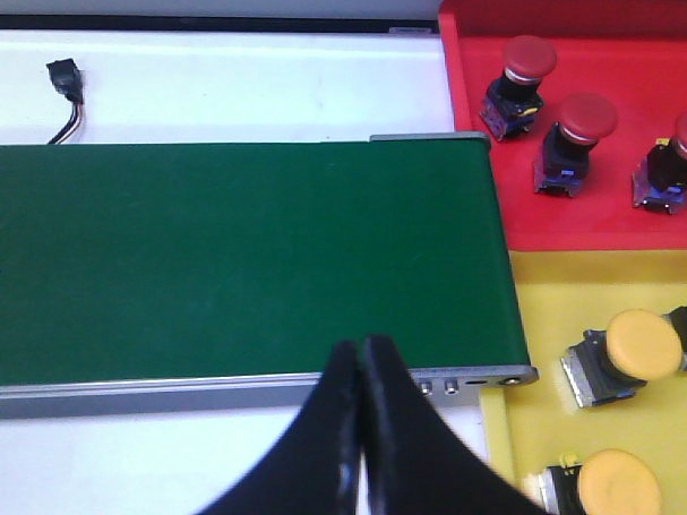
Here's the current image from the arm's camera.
### If objects in the photo were listed from top to bottom, which of the red button at (529,56) or the yellow button at (617,486) would come later?
the yellow button

### When the yellow button at (617,486) is dragged toward the photo's centre, which side of it trails, right or left?
right

### Starting from the middle of the photo, should the arm slide left or right to touch the yellow button at (617,486)?
right

### If the two objects were actually the same size, which would look bigger in the image, the red button at (529,56) or the yellow button at (617,486)?
the yellow button

### In a depth image where larger numbers mean farther from the camera, which would have the smaller value, the yellow button at (617,486) or the red button at (529,56)?
the yellow button

